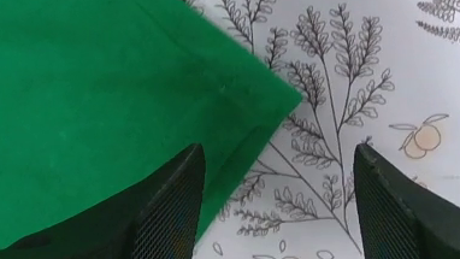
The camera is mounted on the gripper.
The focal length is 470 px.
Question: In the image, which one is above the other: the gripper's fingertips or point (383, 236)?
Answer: the gripper's fingertips

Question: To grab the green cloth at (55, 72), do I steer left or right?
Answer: left

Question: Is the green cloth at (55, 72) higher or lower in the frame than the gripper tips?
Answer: higher

